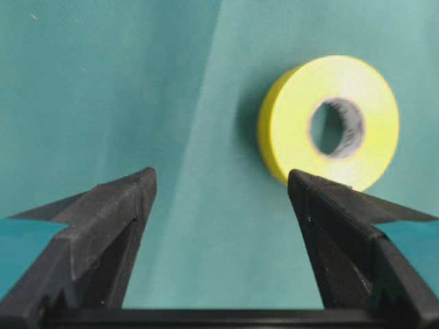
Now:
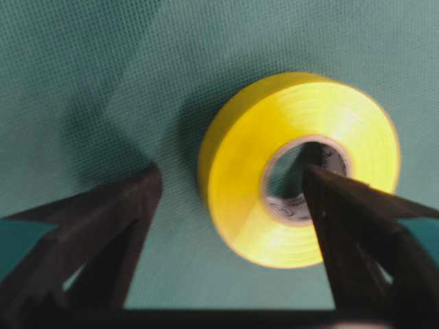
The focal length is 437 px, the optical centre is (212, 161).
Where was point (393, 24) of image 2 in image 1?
[359, 14]
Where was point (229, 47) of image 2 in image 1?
[256, 57]
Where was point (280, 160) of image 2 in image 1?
[315, 127]
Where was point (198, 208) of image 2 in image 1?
[268, 178]
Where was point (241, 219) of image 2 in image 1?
[303, 167]
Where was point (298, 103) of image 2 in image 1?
[314, 74]
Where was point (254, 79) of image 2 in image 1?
[279, 75]
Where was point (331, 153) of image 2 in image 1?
[346, 107]
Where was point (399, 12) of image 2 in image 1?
[360, 6]
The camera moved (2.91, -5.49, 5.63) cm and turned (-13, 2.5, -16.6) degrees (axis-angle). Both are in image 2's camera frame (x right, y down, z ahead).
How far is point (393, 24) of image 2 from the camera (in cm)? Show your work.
Same point in image 1: (359, 14)
Lens distortion: small
With the camera's turn undone = (359, 14) rotated by (13, -2.5, 16.6) degrees = (405, -50)
Shift in y = -50 − 24 = -74 px
Pixels from centre = -50 − 161 = -211 px
Depth = (focal length × move down − pixels from centre × move ahead) ÷ shift = (437 × (-5.49) − (-211) × 5.63) ÷ (-74) = (-2399.13 − (-1187.93)) ÷ (-74) = -1211.2 ÷ (-74) = 16.4 cm
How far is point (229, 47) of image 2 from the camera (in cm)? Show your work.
Same point in image 1: (256, 57)
Lens distortion: small
With the camera's turn undone = (256, 57) rotated by (13, -2.5, 16.6) degrees = (285, -37)
Shift in y = -37 − 47 = -84 px
Pixels from centre = -37 − 161 = -198 px
Depth = (focal length × move down − pixels from centre × move ahead) ÷ shift = (437 × (-5.49) − (-198) × 5.63) ÷ (-84) = (-2399.13 − (-1114.74)) ÷ (-84) = -1284.39 ÷ (-84) = 15.3 cm
